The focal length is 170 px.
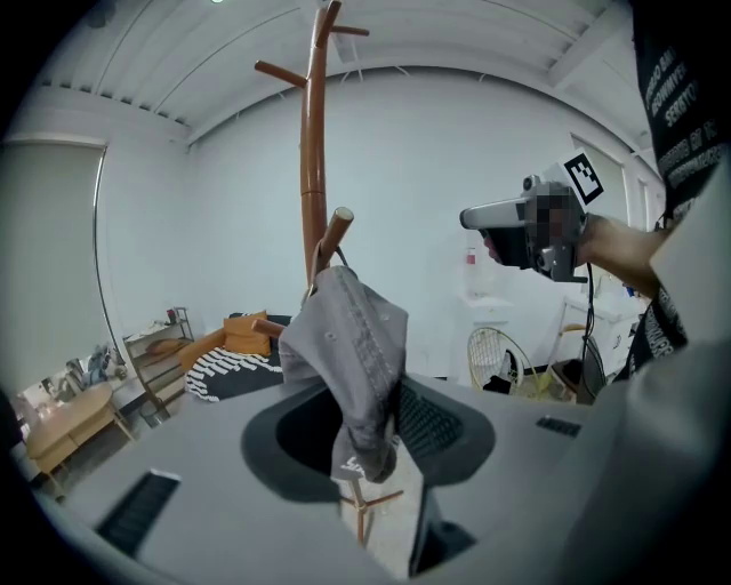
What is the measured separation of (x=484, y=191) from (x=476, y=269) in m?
0.605

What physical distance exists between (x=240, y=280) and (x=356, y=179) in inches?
54.07

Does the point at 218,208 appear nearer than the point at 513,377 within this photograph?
No

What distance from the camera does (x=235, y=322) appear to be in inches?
53.87

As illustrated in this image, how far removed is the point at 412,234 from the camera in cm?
114.3

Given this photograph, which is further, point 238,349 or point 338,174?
point 238,349

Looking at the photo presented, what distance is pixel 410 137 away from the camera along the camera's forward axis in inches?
39.10

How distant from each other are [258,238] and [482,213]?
64.01 inches

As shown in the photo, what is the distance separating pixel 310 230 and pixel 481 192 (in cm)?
135.5

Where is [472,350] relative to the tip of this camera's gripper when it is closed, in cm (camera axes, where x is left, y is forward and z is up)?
(-66.0, 85.7, -31.8)

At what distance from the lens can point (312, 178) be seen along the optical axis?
0.635ft

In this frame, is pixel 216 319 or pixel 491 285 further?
pixel 216 319

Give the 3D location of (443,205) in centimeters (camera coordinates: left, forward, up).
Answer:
(-53.2, 106.8, 60.6)

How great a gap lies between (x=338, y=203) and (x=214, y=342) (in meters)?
1.643

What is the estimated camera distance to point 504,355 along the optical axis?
939 millimetres

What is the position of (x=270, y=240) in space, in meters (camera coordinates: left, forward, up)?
(0.821, 1.312, 0.436)

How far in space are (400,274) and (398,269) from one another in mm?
44

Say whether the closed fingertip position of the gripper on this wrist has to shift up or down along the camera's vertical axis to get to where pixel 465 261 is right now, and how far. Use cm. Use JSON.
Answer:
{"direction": "up", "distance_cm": 26.0}

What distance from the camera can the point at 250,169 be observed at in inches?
47.32

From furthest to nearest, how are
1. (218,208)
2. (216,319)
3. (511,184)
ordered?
(216,319), (218,208), (511,184)

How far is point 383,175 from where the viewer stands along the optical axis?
1.087 metres

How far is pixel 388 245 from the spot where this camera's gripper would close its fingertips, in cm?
114.7

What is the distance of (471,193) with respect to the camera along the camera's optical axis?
3.342 ft

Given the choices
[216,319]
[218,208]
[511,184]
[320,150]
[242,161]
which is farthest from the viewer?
[216,319]

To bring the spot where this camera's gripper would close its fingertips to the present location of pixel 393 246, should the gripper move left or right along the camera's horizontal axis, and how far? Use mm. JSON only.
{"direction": "right", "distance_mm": 176}

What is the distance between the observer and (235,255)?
54.57 inches

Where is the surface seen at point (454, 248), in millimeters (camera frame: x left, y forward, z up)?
(-608, 1115, 306)
